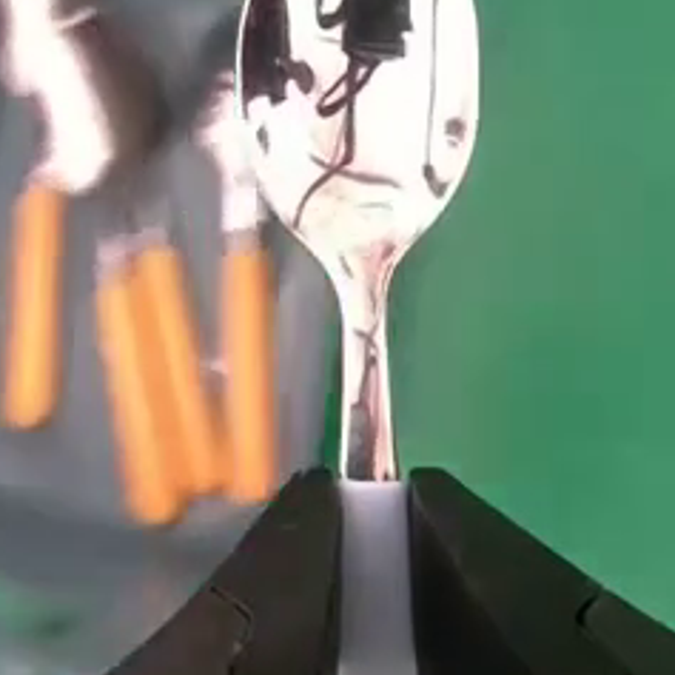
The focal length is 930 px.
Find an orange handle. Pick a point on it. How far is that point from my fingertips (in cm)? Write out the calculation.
Where the fingertips would meet: at (372, 528), depth ≈ 11.0 cm
Orange handle: at (29, 363), depth ≈ 36.9 cm
Forward = object depth − fingertip depth = 36.9 − 11.0 = 25.9 cm
Right of the fingertips ≈ -11.3 cm
Down from the fingertips ≈ -2.1 cm
Total distance = √(forward² + right² + down²) = √(25.9² + (-11.3)² + (-2.1)²) = 28.3 cm
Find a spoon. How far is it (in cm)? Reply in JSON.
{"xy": [357, 64], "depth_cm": 10.9}
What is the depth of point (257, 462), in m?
0.347
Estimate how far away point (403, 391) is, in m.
0.344
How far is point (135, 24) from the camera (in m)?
0.361
